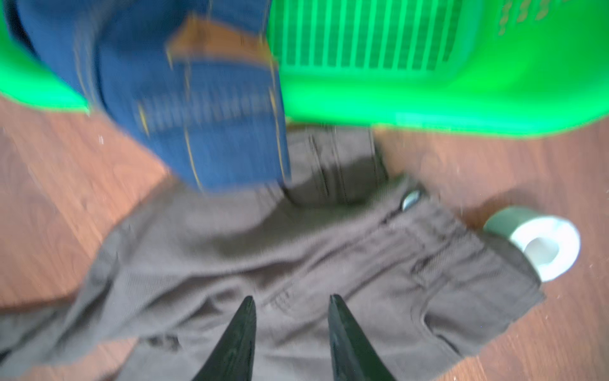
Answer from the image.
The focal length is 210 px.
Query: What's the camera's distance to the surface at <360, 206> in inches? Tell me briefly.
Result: The surface at <360, 206> appears at a camera distance of 7.2 inches.
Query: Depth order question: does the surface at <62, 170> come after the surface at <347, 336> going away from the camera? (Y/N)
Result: Y
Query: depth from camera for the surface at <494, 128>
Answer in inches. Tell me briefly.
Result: In camera coordinates, the surface at <494, 128> has a depth of 3.9 inches.
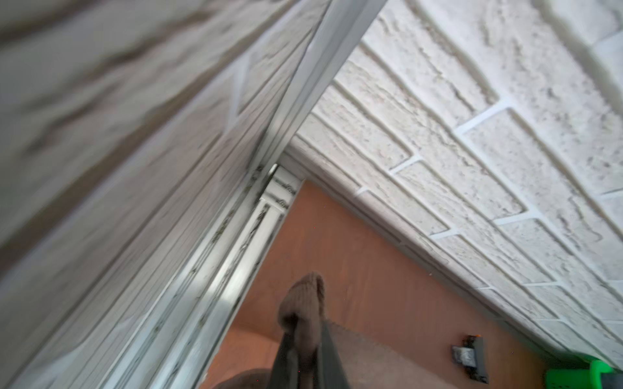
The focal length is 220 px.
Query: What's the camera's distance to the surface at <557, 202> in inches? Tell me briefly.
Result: The surface at <557, 202> appears at a camera distance of 9.5 inches.
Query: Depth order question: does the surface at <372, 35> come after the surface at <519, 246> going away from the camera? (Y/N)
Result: N
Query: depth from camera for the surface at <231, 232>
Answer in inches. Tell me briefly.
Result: In camera coordinates, the surface at <231, 232> has a depth of 12.6 inches.
